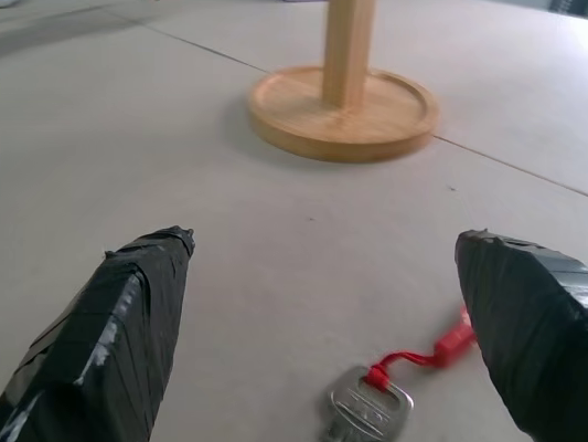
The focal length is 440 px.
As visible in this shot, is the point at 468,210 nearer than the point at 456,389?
No

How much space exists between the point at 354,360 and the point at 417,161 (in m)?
0.140

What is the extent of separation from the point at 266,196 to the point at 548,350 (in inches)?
6.45

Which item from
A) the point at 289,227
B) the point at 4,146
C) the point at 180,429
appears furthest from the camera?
the point at 4,146

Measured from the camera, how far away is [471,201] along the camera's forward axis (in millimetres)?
221

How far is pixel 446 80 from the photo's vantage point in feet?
1.149

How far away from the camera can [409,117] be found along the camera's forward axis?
271 millimetres

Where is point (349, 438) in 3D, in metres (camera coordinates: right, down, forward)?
(0.016, 0.064, 0.130)

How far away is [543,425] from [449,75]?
33.9 cm

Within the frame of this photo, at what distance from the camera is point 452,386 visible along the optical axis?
0.465 ft

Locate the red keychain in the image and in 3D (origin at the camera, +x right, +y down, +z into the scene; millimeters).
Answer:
(453, 345), at (53, 41, 148)

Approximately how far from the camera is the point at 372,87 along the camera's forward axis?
1.005ft

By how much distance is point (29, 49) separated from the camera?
14.06 inches

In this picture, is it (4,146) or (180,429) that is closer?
(180,429)

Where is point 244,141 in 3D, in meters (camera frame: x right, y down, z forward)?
(-0.030, -0.048, 0.262)

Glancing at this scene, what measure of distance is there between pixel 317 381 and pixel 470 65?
33.4cm

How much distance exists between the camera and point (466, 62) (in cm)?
38.5

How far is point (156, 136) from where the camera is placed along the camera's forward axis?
0.851ft
